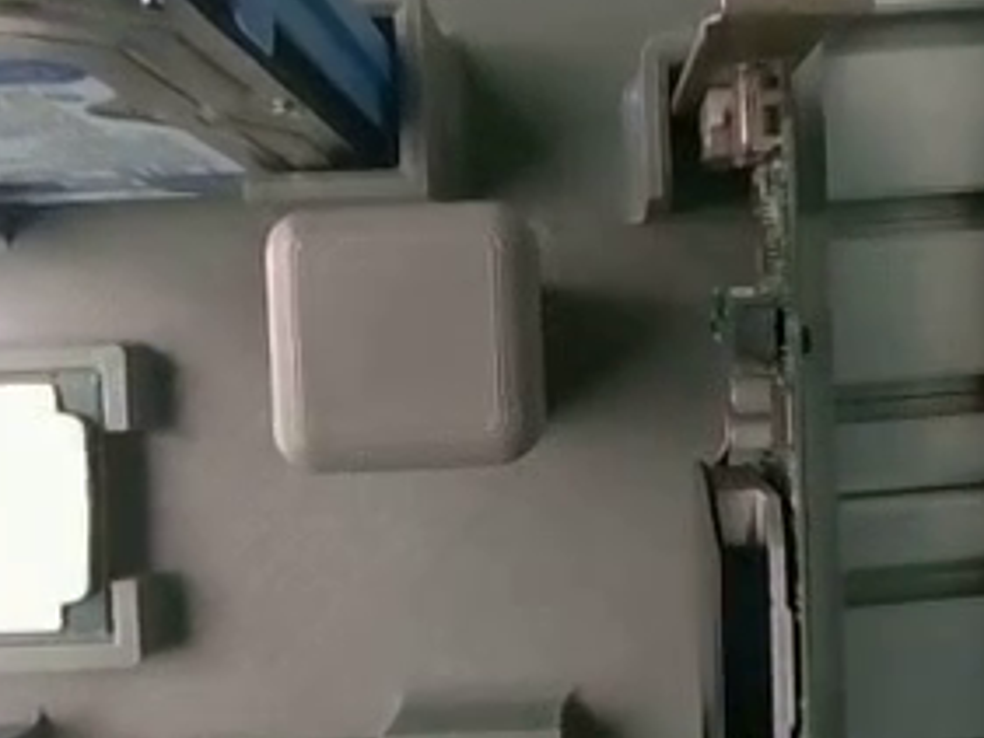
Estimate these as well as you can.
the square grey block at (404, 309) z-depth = 5.9 inches.
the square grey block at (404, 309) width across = 1.2 inches.
